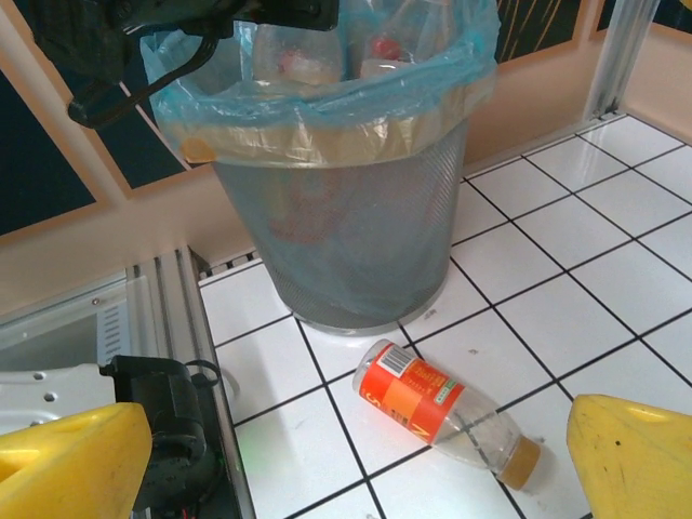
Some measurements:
The camera depth at the orange-labelled bottle located at (431, 402) is 13.7 in.
The spot at pixel (74, 163) lies at roughly 18.7 in from the camera.
Relative to the camera, the spot at pixel (676, 289) sits at a depth of 17.7 in.
The z-distance from the camera to the spot at pixel (355, 395) is 16.6 in.
Of the spot at pixel (323, 190) and the spot at pixel (648, 53), the one sitting further away is the spot at pixel (648, 53).
Ranking the spot at pixel (446, 440) and the spot at pixel (423, 95) by depth, the farther comes out as the spot at pixel (446, 440).
The distance of the orange-labelled bottle located at (431, 402) from the spot at pixel (323, 190) is about 7.5 in.
